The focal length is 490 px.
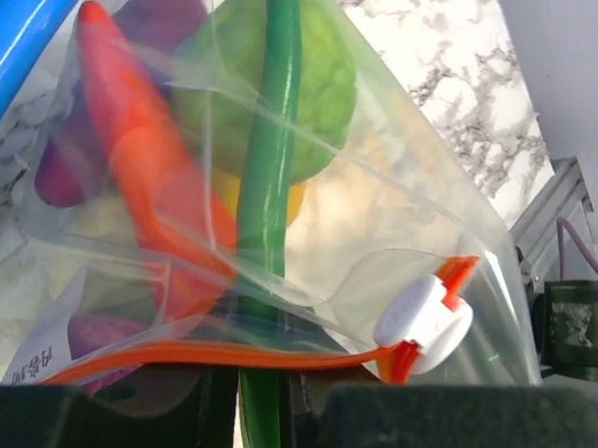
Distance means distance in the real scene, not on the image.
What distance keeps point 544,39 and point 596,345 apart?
1.324 feet

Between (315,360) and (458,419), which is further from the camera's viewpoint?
(315,360)

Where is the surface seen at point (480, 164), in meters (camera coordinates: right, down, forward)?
(0.204, -0.066, 0.558)

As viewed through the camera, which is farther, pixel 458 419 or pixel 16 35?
pixel 16 35

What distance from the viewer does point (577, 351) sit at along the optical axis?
0.428m

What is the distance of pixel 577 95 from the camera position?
2.120 feet

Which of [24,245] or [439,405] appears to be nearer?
[439,405]

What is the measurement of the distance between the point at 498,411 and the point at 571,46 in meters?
0.710

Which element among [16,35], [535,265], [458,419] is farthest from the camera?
[535,265]

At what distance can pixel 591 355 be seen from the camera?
0.420 metres

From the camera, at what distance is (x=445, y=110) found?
1.703 ft

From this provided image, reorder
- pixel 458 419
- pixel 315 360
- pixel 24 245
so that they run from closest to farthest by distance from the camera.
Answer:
1. pixel 458 419
2. pixel 315 360
3. pixel 24 245

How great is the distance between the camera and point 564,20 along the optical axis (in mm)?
608

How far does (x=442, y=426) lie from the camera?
3.2 cm

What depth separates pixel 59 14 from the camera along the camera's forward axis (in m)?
0.164

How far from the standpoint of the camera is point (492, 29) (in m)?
0.591

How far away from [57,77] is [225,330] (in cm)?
23.4

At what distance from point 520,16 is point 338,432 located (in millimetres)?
715

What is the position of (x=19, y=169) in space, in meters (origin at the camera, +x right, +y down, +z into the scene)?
(-0.152, -0.030, 0.261)

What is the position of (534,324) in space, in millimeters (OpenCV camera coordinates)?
(227, 97, 471)

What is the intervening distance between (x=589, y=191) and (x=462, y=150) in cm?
30.7

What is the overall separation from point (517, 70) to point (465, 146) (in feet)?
0.541

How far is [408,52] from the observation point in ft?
1.593
